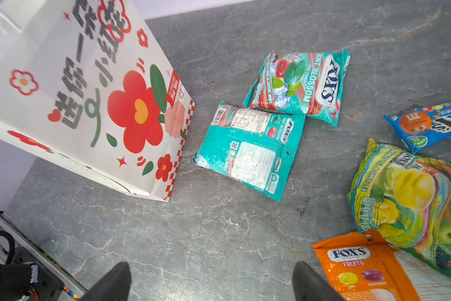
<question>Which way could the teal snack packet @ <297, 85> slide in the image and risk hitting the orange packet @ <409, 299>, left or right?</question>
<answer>right</answer>
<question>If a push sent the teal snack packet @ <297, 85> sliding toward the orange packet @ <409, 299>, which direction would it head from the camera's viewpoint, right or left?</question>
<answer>right</answer>
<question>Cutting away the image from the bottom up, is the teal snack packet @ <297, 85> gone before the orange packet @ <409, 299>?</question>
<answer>no</answer>
